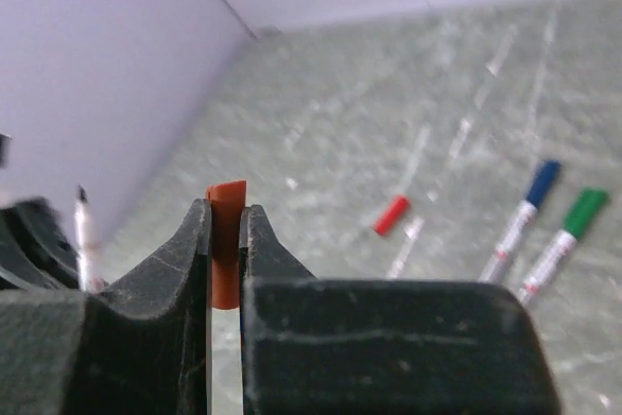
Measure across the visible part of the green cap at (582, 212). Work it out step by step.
Actual size ~ 3.9 cm
Endpoints: (568, 232), (599, 189)
Size in the image = sqrt((599 - 568)**2 + (232 - 189)**2) = 53 px
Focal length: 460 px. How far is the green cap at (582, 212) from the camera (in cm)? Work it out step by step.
Distance = focal length * actual size / size in the image = 460 * 3.9 / 53 = 33.8 cm
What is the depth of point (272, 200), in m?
0.568
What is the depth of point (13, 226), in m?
0.269
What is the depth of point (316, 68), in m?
0.682
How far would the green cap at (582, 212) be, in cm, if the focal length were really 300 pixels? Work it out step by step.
Distance = focal length * actual size / size in the image = 300 * 3.9 / 53 = 22.1 cm
